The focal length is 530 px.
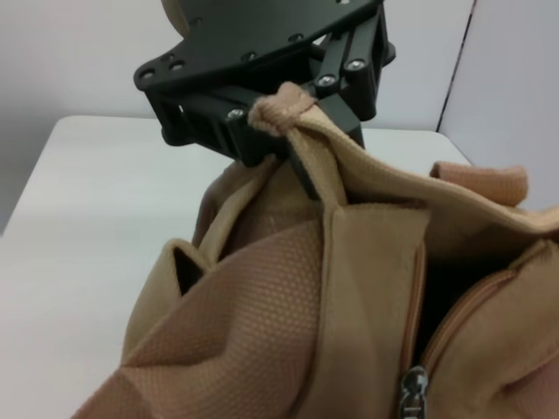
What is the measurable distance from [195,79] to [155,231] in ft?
1.291

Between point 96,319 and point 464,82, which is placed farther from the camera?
point 464,82

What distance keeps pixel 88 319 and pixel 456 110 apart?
63.7cm

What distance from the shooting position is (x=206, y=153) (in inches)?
28.46

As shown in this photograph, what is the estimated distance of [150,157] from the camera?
69.3 centimetres

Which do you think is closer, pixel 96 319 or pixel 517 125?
pixel 96 319

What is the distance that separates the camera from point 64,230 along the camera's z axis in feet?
1.787

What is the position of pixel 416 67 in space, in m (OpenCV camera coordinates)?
(0.205, -0.225, 0.836)

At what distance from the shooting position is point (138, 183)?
637 mm

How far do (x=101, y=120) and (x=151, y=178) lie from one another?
0.176 meters

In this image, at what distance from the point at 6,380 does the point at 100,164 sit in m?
0.328

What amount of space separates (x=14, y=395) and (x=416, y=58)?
70.4 cm

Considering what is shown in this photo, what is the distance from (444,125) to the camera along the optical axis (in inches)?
34.64

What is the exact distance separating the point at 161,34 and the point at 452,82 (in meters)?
0.457

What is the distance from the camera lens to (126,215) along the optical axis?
1.902 feet

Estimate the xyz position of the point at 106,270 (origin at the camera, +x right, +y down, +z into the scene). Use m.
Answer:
(-0.169, 0.056, 0.502)

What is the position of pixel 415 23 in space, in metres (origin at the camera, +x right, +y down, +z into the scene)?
(0.194, -0.281, 0.797)

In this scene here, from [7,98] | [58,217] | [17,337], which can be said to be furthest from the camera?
[7,98]

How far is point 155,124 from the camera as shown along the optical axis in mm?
773

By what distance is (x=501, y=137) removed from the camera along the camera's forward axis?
2.421 ft

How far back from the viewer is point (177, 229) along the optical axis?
0.570m

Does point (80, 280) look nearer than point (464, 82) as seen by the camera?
Yes

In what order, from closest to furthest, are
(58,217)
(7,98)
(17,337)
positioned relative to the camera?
(17,337) → (58,217) → (7,98)
